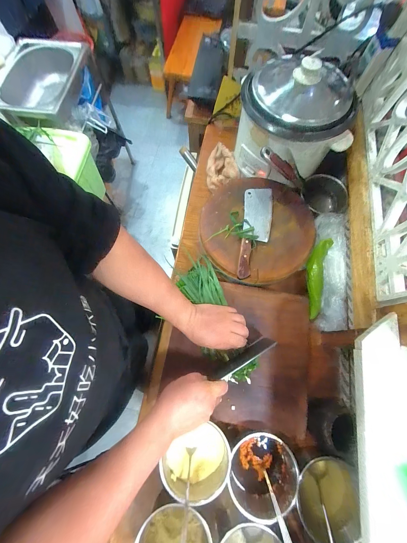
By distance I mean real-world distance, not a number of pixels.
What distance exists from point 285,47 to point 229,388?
0.846 m

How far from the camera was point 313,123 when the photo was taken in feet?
1.604

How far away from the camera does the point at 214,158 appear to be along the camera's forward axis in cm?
71.9

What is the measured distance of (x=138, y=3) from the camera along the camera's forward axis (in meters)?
1.224

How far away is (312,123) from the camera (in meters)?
0.490

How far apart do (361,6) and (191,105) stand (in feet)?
1.682

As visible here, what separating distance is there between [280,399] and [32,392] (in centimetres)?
46.5

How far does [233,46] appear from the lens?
0.693 metres

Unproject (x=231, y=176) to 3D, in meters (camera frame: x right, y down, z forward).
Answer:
(0.083, -0.285, 0.655)

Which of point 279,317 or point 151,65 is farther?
point 151,65

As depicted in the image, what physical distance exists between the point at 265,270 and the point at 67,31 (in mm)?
2129

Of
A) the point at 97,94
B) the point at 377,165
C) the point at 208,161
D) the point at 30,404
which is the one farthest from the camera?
the point at 97,94

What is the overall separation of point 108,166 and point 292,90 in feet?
3.638

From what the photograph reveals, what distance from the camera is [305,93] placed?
0.507m

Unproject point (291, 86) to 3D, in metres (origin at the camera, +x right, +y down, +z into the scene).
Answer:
(0.208, -0.438, 0.515)

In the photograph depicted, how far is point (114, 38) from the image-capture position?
4.882 ft

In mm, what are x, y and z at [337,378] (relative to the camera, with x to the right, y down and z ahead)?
(324, 259, 528)

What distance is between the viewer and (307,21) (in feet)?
1.794

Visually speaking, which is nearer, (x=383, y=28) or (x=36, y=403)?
(x=36, y=403)

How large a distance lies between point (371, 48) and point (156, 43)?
166.9cm

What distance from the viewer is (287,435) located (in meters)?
0.460

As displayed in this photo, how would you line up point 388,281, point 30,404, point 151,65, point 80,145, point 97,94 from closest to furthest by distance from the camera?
point 30,404
point 388,281
point 80,145
point 97,94
point 151,65

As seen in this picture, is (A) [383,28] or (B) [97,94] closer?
(A) [383,28]
